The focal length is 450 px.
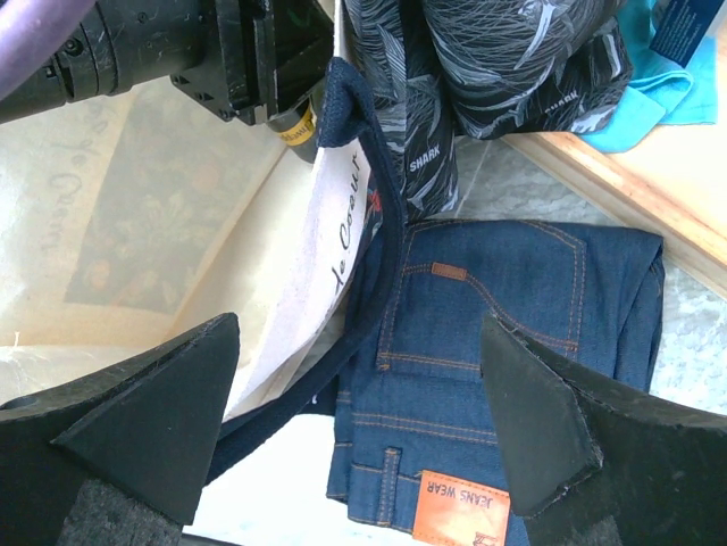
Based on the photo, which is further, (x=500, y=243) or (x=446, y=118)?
(x=500, y=243)

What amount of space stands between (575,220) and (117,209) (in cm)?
37.3

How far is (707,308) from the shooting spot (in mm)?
359

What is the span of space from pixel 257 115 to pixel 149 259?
0.766 feet

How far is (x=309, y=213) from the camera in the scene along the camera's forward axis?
0.185 meters

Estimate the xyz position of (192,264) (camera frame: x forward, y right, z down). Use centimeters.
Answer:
(43.0, -17.3, -0.6)

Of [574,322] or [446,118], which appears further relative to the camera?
[574,322]

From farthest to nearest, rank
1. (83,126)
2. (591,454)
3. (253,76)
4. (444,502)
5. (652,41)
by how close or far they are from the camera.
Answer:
1. (652,41)
2. (444,502)
3. (83,126)
4. (253,76)
5. (591,454)

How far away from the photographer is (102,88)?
6.42 inches

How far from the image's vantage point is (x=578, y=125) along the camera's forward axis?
354 millimetres

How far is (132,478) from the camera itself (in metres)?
0.085

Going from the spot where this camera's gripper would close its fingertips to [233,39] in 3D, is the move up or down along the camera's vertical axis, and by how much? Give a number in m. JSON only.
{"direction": "up", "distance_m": 0.111}

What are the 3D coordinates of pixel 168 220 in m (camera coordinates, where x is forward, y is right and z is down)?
(0.382, -0.174, -0.043)

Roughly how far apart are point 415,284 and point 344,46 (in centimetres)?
22.5

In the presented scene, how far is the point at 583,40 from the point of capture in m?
0.252

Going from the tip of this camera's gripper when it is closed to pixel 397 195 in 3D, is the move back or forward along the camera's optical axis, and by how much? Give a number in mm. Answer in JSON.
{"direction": "forward", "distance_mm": 101}

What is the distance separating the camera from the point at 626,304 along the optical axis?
13.42 inches

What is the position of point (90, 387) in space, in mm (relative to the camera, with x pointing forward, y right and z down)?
(85, -54, 22)

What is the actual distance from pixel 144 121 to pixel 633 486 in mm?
359

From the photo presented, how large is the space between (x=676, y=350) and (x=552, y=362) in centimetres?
33.3

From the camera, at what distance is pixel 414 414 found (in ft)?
1.183

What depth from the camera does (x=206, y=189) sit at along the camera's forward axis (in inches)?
15.88

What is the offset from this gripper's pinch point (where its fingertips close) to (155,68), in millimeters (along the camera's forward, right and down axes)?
(25, -80, -98)

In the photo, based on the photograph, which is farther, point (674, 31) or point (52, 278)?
point (674, 31)

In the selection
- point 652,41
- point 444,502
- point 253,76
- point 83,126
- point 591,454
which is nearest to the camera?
point 591,454

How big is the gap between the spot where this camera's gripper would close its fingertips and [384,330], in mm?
224

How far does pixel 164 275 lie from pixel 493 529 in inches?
13.58
